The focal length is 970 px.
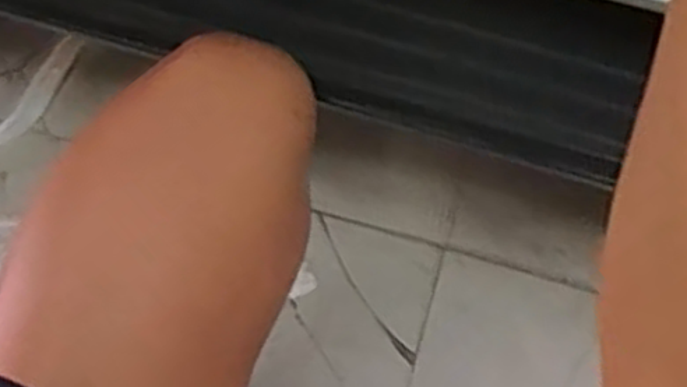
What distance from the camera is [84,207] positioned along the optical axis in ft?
1.836

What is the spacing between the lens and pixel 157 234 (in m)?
0.558

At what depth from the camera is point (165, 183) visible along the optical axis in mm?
558

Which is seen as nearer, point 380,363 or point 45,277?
point 45,277

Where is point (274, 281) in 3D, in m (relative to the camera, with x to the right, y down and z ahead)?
(-0.045, 0.057, 0.621)

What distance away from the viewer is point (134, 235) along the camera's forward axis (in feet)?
1.823

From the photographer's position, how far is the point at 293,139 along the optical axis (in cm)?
61.4

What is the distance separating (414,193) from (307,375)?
10.58 inches

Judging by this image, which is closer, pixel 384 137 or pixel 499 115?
pixel 499 115

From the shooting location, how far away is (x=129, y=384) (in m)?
0.563

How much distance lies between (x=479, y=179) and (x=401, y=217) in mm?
143

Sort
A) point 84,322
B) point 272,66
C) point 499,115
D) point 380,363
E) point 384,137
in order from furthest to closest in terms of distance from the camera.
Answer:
1. point 384,137
2. point 380,363
3. point 499,115
4. point 272,66
5. point 84,322

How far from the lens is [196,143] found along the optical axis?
0.563m

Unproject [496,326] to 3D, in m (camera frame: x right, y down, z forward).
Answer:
(0.164, 0.143, 1.053)

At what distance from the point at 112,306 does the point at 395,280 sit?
52.6 cm

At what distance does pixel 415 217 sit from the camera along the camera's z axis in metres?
1.109

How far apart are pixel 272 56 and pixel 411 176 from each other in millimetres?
542

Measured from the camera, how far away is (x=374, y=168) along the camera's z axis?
3.702 ft

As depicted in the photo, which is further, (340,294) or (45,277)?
(340,294)

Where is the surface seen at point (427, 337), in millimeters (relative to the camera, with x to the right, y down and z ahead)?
(88, 151, 1020)

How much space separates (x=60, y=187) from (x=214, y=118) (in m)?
0.105

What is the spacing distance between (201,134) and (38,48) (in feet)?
2.242

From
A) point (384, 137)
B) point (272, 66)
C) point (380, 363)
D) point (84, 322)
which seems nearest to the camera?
point (84, 322)
